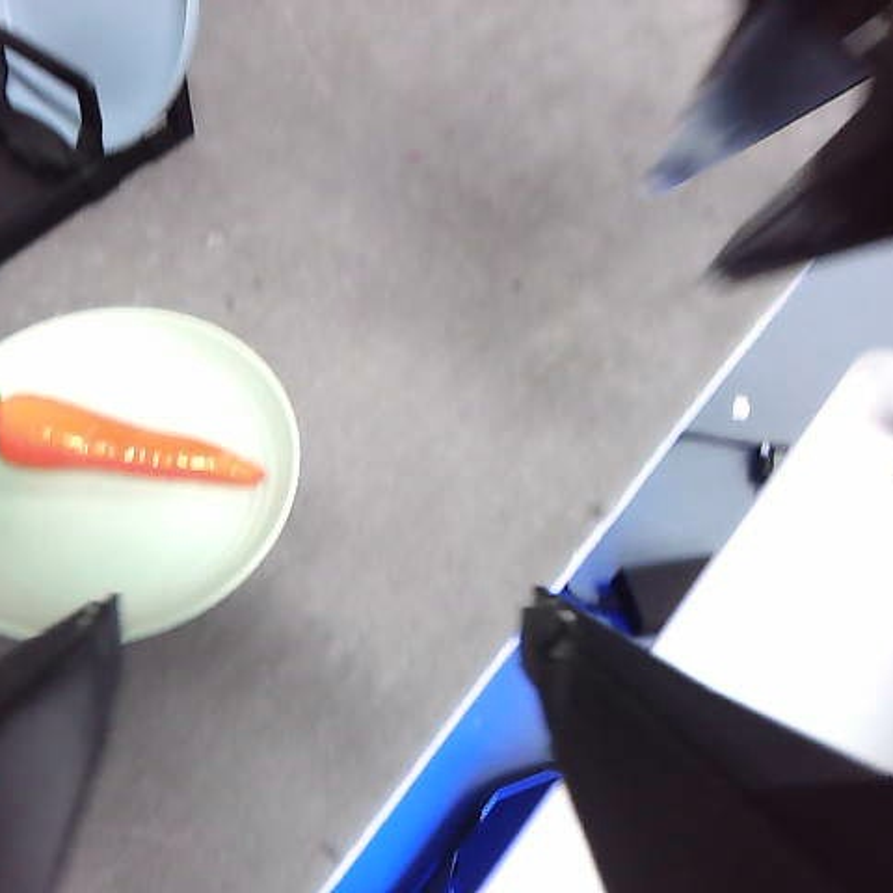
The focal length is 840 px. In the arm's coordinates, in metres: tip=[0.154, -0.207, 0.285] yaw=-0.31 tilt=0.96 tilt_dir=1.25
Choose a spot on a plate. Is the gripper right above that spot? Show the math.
Plate: pixel (90, 547)
Spot straight below the gripper: (318, 876)
Offset right in the picture ≈ -0.117 m
Offset up in the picture ≈ 0.152 m
Picture right, in the arm's axes = (cos(yaw), sin(yaw)) = (cos(-0.31), sin(-0.31)) = (0.952, -0.305)
Picture up, in the arm's axes = (-sin(yaw), cos(yaw)) = (0.305, 0.952)
Move = offset right × picture right + offset up × picture up = -0.117 × (0.952, -0.305) + 0.152 × (0.305, 0.952) = (-0.065, 0.180) m
Goal = tip + move = (0.154, -0.207) + (-0.065, 0.180) = (0.089, -0.027) m
Distance to move = √((-0.065)² + 0.180²) = 0.191 m
Lined up (within 0.02 m)? 0.191 ≥ 0.02, so no
